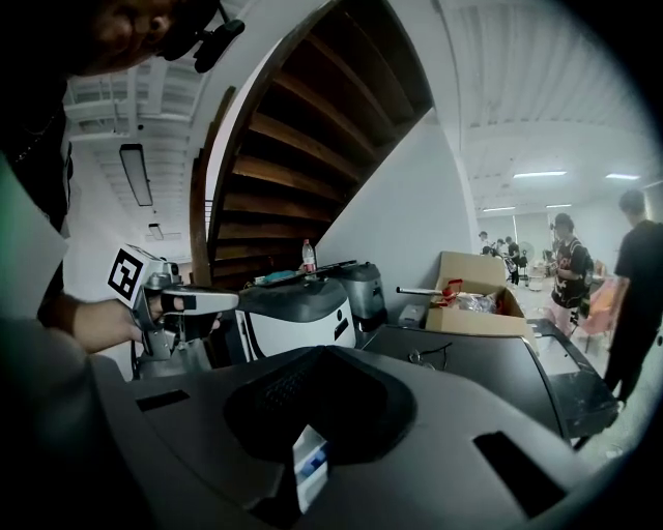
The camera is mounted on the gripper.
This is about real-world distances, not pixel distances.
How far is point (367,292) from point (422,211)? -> 91.9 cm
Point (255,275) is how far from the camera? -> About 181.1 cm from the camera.
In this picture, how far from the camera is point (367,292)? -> It's about 119.0 cm away.
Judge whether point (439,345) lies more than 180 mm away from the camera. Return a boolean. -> True
